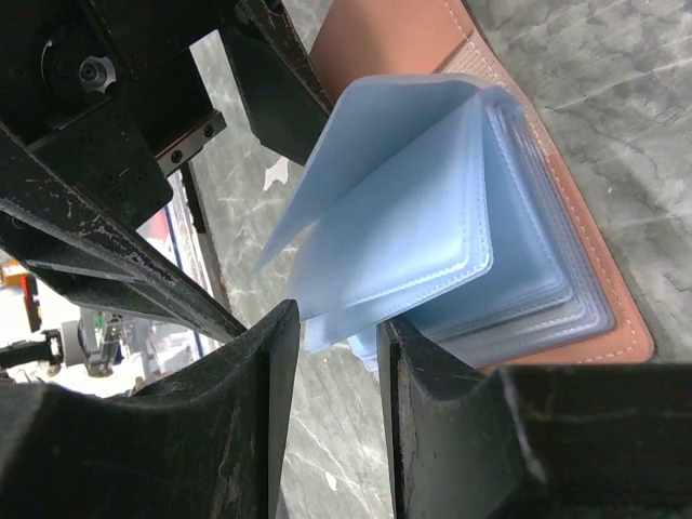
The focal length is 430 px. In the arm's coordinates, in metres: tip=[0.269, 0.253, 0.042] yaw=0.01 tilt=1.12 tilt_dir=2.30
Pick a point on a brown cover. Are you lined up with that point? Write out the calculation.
Brown cover: at (369, 37)
Spot straight below the gripper: (345, 304)
Offset right in the picture ≈ -0.021 m (measured in the arm's xy plane; from this camera angle, the point appears right of the landing spot)
Offset up in the picture ≈ 0.100 m
Picture right, in the arm's axes = (cos(yaw), sin(yaw)) = (cos(0.01), sin(0.01)) = (1.000, 0.010)
Picture up, in the arm's axes = (-sin(yaw), cos(yaw)) = (-0.010, 1.000)
Move = offset right × picture right + offset up × picture up = -0.021 × (1.000, 0.010) + 0.100 × (-0.010, 1.000) = (-0.022, 0.100) m
Target = tip + move = (0.269, 0.253) + (-0.022, 0.100) = (0.247, 0.353) m
Length of the move = √((-0.022)² + 0.100²) = 0.102 m
Lined up (within 0.02 m)? 0.102 ≥ 0.02, so no
